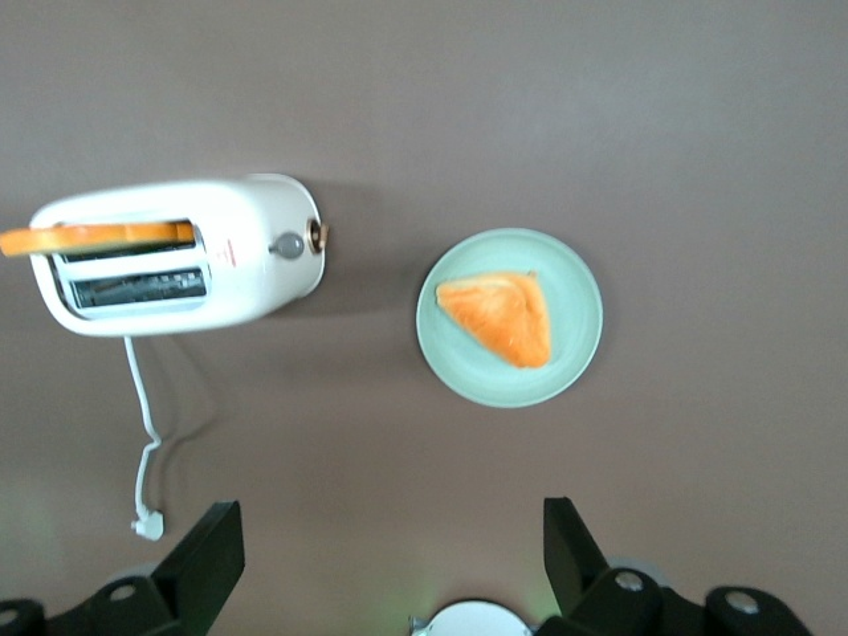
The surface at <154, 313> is 15 cm above the table.
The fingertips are 43 cm off the table.
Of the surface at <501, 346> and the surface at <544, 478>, the surface at <544, 478> is lower.
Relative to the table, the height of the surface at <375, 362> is 0 cm.
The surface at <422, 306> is 2 cm above the table.
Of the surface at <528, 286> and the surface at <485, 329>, the surface at <528, 286> is lower.
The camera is 56 cm above the table.
